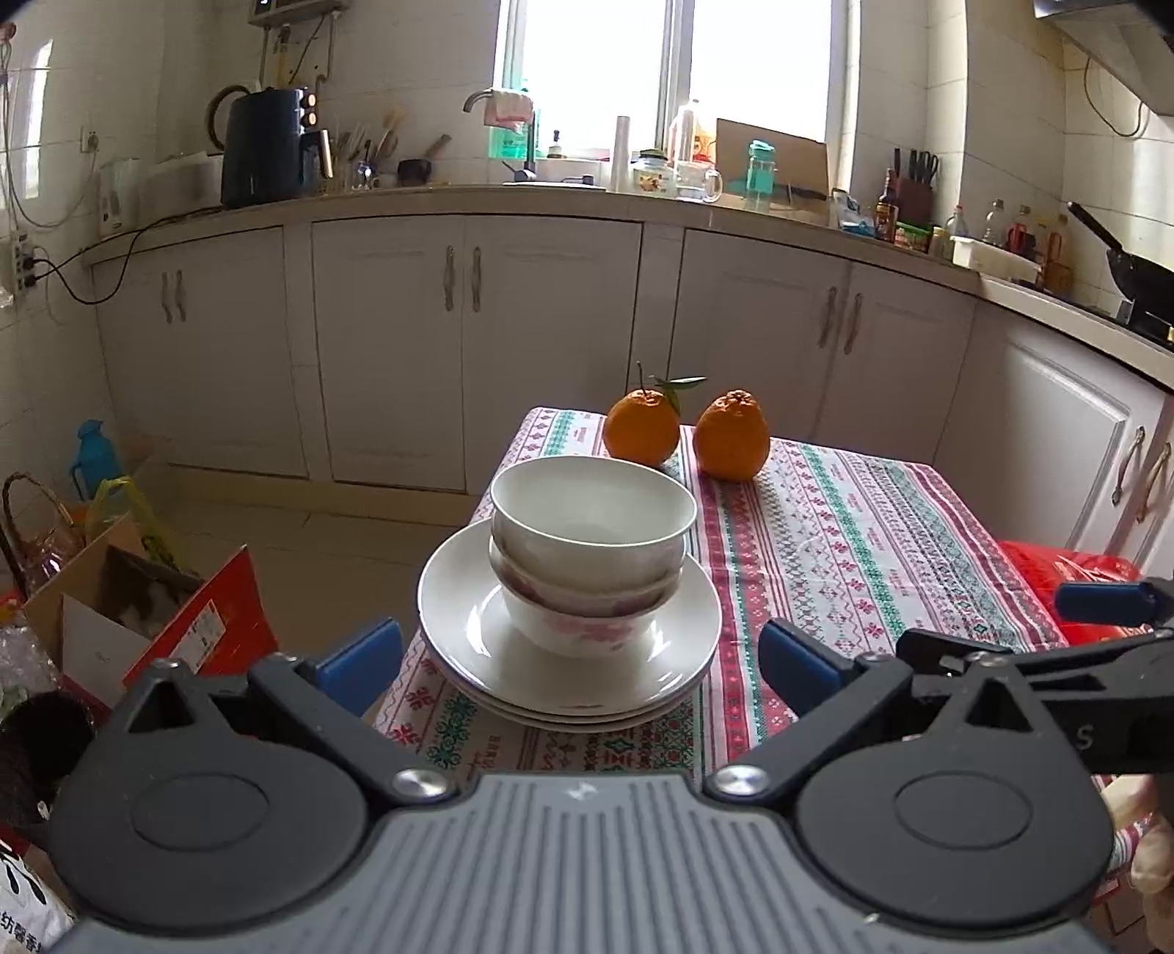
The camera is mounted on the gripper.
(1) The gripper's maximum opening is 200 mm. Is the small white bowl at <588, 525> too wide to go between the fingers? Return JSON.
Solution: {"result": false}
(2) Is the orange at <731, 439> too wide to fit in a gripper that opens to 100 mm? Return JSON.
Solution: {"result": false}
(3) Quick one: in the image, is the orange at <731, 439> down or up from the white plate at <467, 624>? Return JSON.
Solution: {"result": "up"}
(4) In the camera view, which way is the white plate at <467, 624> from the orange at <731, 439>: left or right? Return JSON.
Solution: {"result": "left"}
